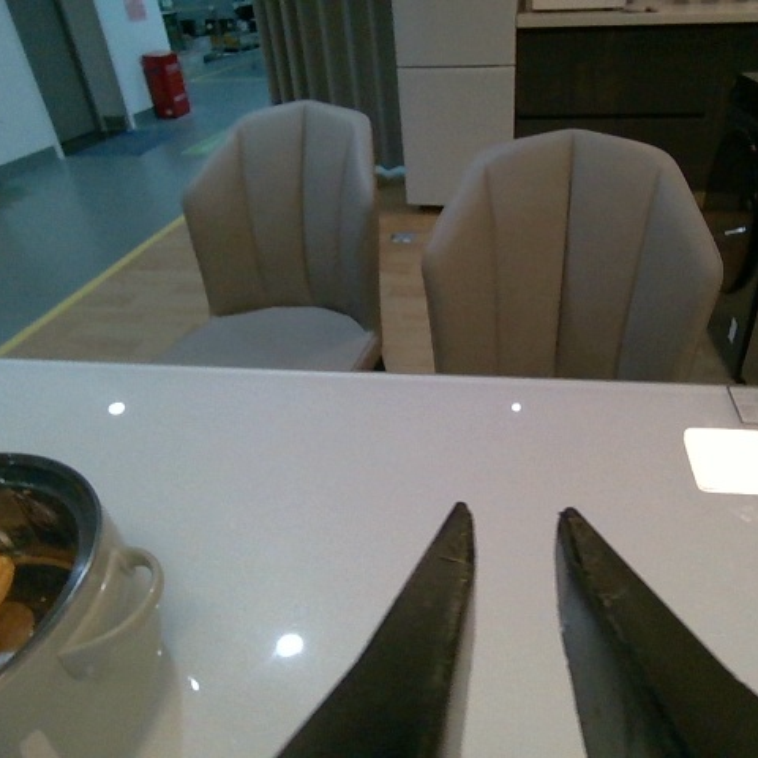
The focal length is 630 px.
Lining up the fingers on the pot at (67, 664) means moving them 21.9 centimetres to the left and 22.5 centimetres down.
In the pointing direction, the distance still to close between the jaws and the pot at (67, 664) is 13.7 centimetres.
